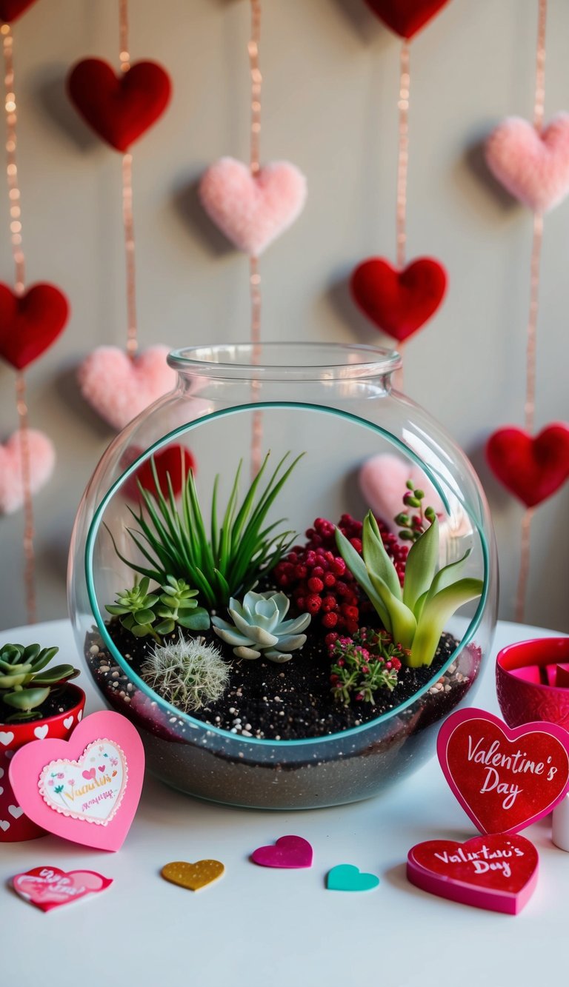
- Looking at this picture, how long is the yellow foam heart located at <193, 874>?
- Probably 1.1 inches.
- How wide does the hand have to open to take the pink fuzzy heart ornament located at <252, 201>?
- Somewhere near 3.1 inches.
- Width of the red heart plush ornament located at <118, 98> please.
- Something like 3.0 inches.
